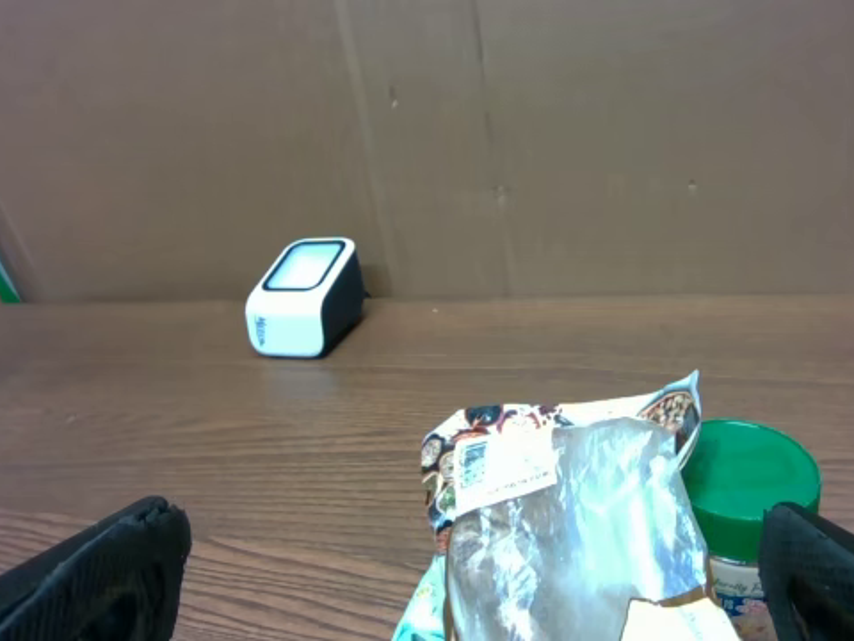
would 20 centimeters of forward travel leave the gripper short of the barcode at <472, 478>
No
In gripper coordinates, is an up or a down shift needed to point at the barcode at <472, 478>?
Down
